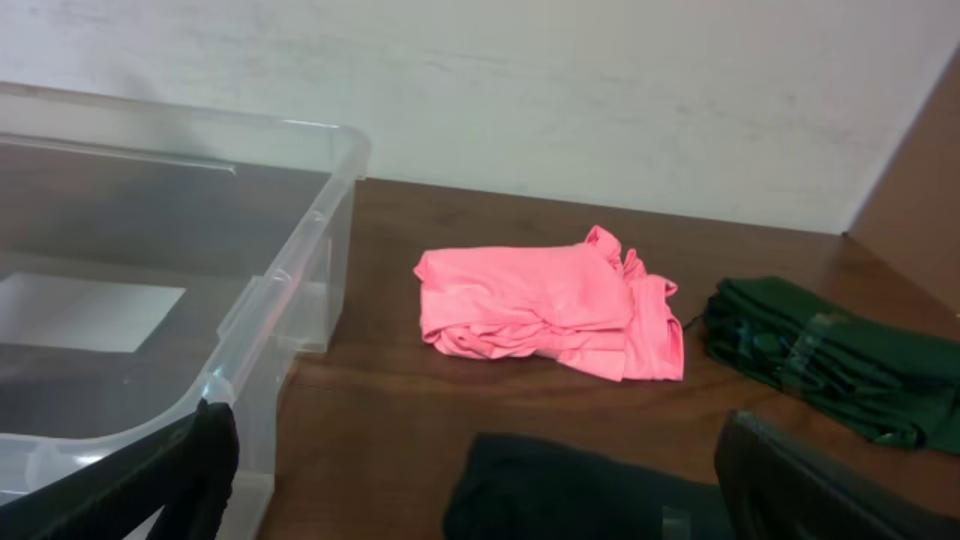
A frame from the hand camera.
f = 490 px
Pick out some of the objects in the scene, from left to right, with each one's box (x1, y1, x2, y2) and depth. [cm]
- clear plastic bin: [0, 84, 369, 538], 38.2 cm
- white paper sheet: [0, 273, 184, 352], 32.7 cm
- pink folded cloth: [414, 226, 684, 381], 35.4 cm
- black folded cloth: [444, 434, 734, 540], 24.9 cm
- dark green folded cloth: [704, 278, 960, 454], 32.4 cm

